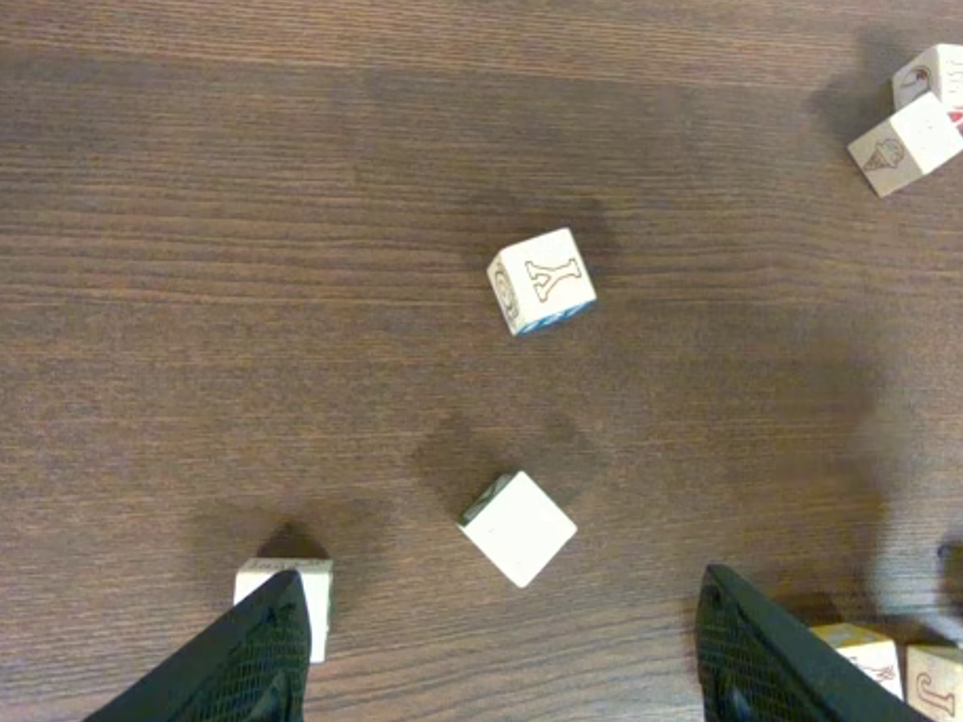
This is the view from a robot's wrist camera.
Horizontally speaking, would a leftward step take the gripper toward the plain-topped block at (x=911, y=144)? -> No
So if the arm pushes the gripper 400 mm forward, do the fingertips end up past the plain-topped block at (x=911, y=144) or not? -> Yes
